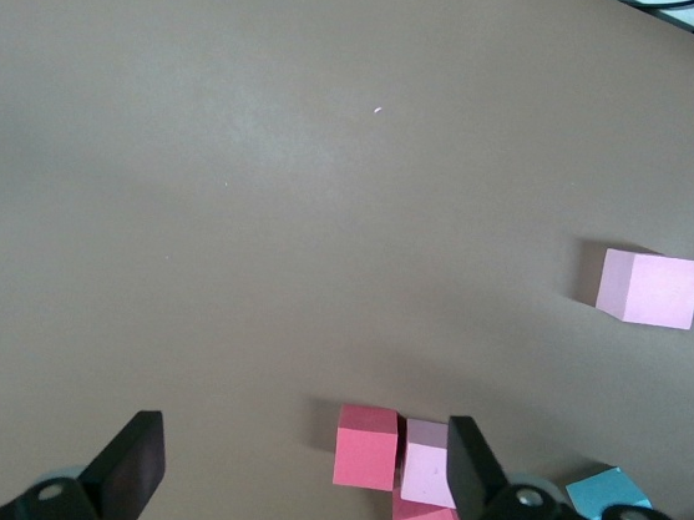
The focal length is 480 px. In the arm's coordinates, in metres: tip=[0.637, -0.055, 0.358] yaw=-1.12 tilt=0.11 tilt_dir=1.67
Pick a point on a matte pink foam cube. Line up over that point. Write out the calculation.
Matte pink foam cube: pixel (647, 289)
Where the gripper would land: (361, 298)
Gap right in the image ≈ 0.263 m
Gap up in the image ≈ 0.014 m
Image right, in the arm's axes = (cos(yaw), sin(yaw)) = (cos(-1.12), sin(-1.12)) = (0.436, -0.900)
Image up, in the arm's axes = (-sin(yaw), cos(yaw)) = (0.900, 0.436)
Move = gap right × image right + gap up × image up = 0.263 × (0.436, -0.900) + 0.014 × (0.900, 0.436) = (0.127, -0.231) m
Target = tip + move = (0.637, -0.055) + (0.127, -0.231) = (0.764, -0.286) m
Distance to move = √(0.127² + (-0.231)²) = 0.264 m
Lined up to begin with (within 0.02 m)? 0.264 ≥ 0.02, so no
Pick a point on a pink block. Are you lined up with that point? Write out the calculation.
Pink block: pixel (366, 439)
Where the gripper would land: (361, 298)
Gap right in the image ≈ 0.006 m
Gap up in the image ≈ -0.134 m
Image right, in the arm's axes = (cos(yaw), sin(yaw)) = (cos(-1.12), sin(-1.12)) = (0.436, -0.900)
Image up, in the arm's axes = (-sin(yaw), cos(yaw)) = (0.900, 0.436)
Move = gap right × image right + gap up × image up = 0.006 × (0.436, -0.900) + (-0.134) × (0.900, 0.436) = (-0.118, -0.064) m
Target = tip + move = (0.637, -0.055) + (-0.118, -0.064) = (0.519, -0.119) m
Distance to move = √((-0.118)² + (-0.064)²) = 0.134 m
Lined up (within 0.02 m)? 0.134 ≥ 0.02, so no
